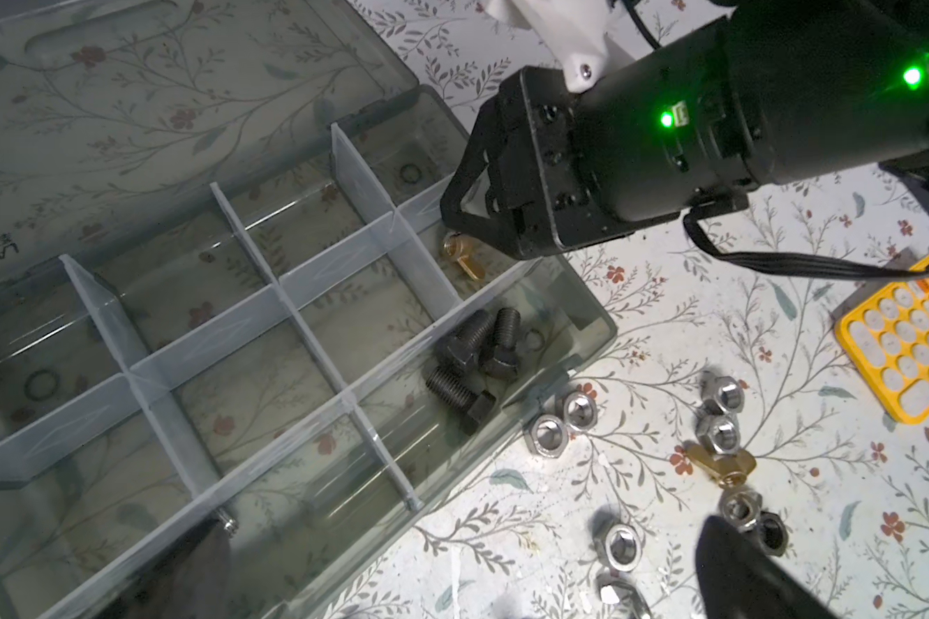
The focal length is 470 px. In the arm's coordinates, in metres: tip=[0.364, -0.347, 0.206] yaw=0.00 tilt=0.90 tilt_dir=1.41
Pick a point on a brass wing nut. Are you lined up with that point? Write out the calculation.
Brass wing nut: pixel (463, 256)
Where the gripper would land, going straight down: (394, 521)
Gap right in the picture ≈ 0.038 m
Gap up in the picture ≈ 0.147 m
Picture right, in the arm's axes = (cos(yaw), sin(yaw)) = (cos(0.00), sin(0.00)) = (1.000, 0.000)
Picture up, in the arm's axes = (-sin(yaw), cos(yaw)) = (0.000, 1.000)
Move = gap right × picture right + gap up × picture up = 0.038 × (1.000, 0.000) + 0.147 × (0.000, 1.000) = (0.038, 0.147) m
Target = tip + move = (0.364, -0.347) + (0.038, 0.147) = (0.402, -0.200) m
Length of the move = √(0.038² + 0.147²) = 0.152 m
Lined up (within 0.02 m)? 0.152 ≥ 0.02, so no
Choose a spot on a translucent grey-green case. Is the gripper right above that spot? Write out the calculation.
Translucent grey-green case: pixel (590, 322)
Where the gripper would land, going straight down: (394, 521)
Gap right in the picture ≈ 0.117 m
Gap up in the picture ≈ 0.104 m
Picture right, in the arm's axes = (cos(yaw), sin(yaw)) = (cos(0.00), sin(0.00)) = (1.000, 0.000)
Picture up, in the arm's axes = (-sin(yaw), cos(yaw)) = (0.000, 1.000)
Move = gap right × picture right + gap up × picture up = 0.117 × (1.000, 0.000) + 0.104 × (0.000, 1.000) = (0.117, 0.104) m
Target = tip + move = (0.364, -0.347) + (0.117, 0.104) = (0.481, -0.243) m
Length of the move = √(0.117² + 0.104²) = 0.157 m
Lined up (within 0.02 m)? 0.157 ≥ 0.02, so no
